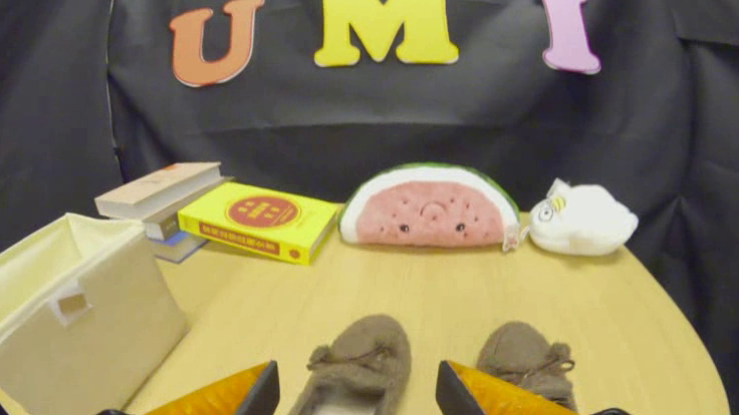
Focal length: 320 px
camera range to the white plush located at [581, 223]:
0.444 meters
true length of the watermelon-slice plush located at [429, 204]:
0.282 meters
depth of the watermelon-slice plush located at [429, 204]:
0.502 meters
